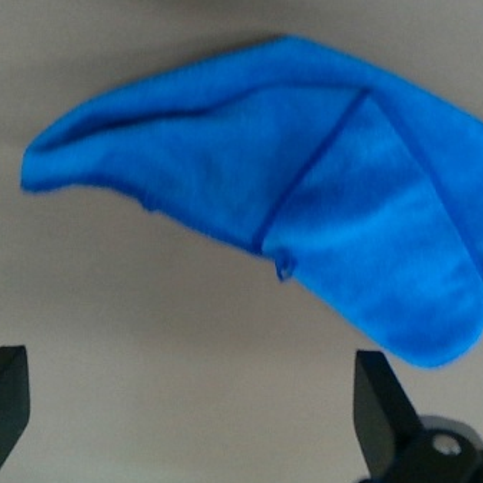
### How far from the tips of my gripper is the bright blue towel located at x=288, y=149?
12.8 centimetres

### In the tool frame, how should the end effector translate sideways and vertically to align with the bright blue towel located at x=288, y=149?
3.9 centimetres to the right, 5.2 centimetres up

